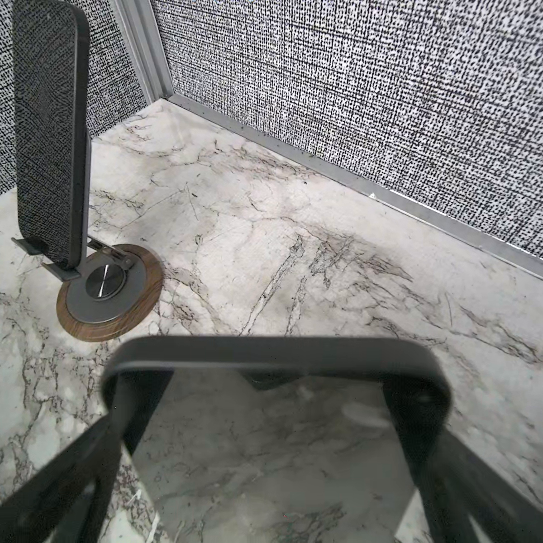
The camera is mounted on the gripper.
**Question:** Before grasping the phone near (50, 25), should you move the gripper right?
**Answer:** no

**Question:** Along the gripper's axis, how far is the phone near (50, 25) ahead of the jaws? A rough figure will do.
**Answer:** approximately 0.14m

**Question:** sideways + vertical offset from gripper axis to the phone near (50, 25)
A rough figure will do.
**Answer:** 0.11m left and 0.12m up

